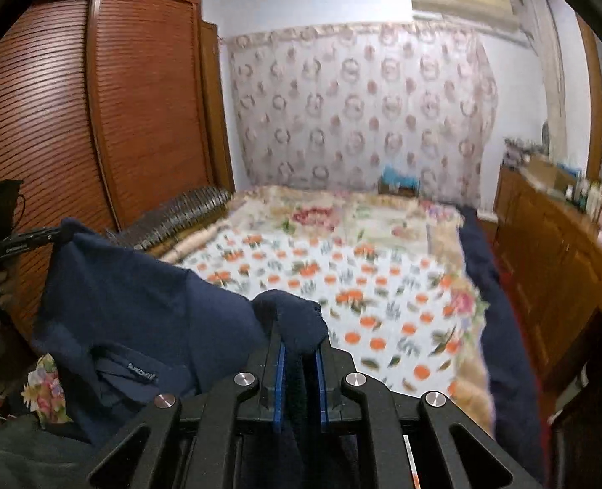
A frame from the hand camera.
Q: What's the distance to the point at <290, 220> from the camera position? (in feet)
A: Approx. 3.8 feet
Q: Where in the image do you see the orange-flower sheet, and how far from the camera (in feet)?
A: <364, 288>, 1.2 feet
